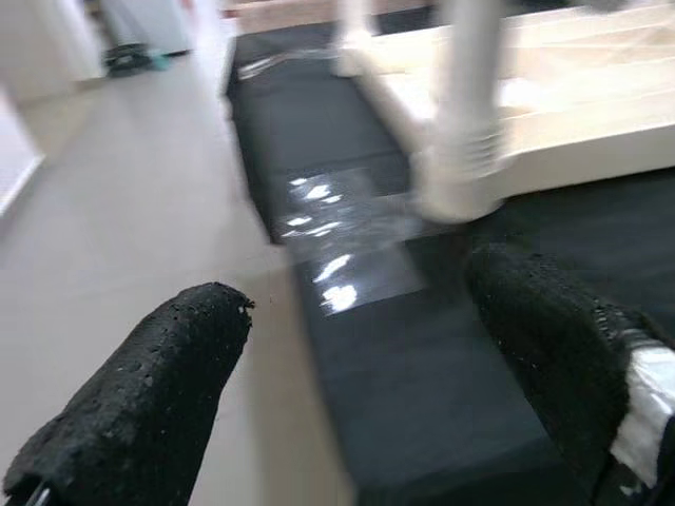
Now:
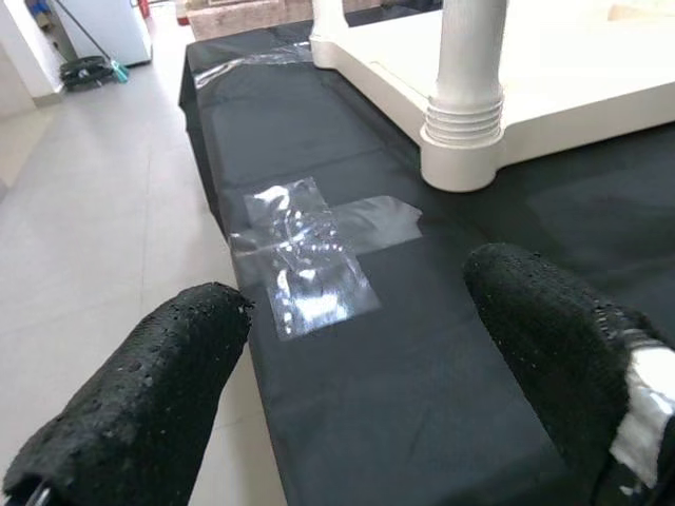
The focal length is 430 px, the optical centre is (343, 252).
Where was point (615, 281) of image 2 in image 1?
[641, 282]
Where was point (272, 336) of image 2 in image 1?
[318, 310]
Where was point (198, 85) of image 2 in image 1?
[244, 77]
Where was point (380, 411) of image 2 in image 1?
[413, 381]
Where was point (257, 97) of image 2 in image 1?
[302, 91]
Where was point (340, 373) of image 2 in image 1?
[377, 346]
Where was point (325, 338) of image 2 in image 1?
[364, 315]
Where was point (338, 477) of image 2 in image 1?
[374, 433]
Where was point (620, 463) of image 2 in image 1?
on the gripper
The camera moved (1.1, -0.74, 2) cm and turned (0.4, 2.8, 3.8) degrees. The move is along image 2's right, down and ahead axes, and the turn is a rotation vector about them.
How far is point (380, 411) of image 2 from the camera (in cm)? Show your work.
Match in image 1: (413, 381)
Lens distortion: small
Corrected for the turn = (413, 381) rotated by (-0.4, -2.8, -3.8) degrees = (400, 379)
Parallax in y = 379 - 411 = -32 px
Pixels from centre = 379 - 252 = 127 px
Depth = (focal length · move down - pixels from centre · move ahead) / parallax = (430 · (-0.74) - 127 · 2) / (-32) = (-318.2 - 254) / (-32) = -572.2 / (-32) = 17.9 cm
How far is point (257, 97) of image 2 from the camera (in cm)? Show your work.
Match in image 1: (302, 91)
Lens distortion: small
Corrected for the turn = (302, 91) rotated by (-0.4, -2.8, -3.8) degrees = (270, 97)
Parallax in x = 270 - 257 = 13 px
Pixels from centre = 270 - 343 = -73 px
Depth = (focal length · move right - pixels from centre · move ahead) / parallax = (430 · 1.1 - (-73) · 2) / 13 = (473 - (-146)) / 13 = 619 / 13 = 47.6 cm
